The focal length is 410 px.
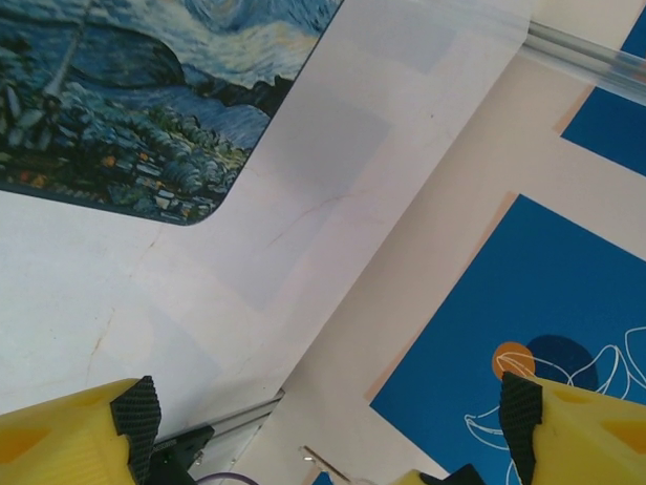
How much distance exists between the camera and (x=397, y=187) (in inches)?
22.10

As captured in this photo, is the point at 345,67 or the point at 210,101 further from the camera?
the point at 345,67

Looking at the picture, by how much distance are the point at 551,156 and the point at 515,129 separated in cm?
7.2

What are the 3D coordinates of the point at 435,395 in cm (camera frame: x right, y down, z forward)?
(17.5, 23.7, 63.7)

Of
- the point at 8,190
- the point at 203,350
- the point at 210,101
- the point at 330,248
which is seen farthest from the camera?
the point at 330,248

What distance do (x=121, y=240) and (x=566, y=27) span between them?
71.6 cm

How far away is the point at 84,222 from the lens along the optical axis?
0.660 feet

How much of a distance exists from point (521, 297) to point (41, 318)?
2.019 feet

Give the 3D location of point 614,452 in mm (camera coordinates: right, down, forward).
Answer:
(42, 31, 60)

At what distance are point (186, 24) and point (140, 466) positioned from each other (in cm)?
10.4

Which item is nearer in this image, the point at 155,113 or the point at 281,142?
the point at 155,113

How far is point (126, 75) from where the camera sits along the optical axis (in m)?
0.10

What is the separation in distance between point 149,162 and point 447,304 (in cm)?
60.6

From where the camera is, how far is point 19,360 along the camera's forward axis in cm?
21.7

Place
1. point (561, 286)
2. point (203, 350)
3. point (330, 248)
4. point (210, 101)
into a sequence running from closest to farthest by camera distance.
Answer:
point (210, 101)
point (203, 350)
point (330, 248)
point (561, 286)

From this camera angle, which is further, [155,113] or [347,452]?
[347,452]

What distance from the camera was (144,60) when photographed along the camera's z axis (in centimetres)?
10.0

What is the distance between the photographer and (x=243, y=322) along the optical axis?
41.4 centimetres

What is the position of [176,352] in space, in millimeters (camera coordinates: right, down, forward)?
(-122, 91, 342)

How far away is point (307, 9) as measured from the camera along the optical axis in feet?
0.44

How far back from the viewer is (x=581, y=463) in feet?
0.22

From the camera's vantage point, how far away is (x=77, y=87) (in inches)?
3.58
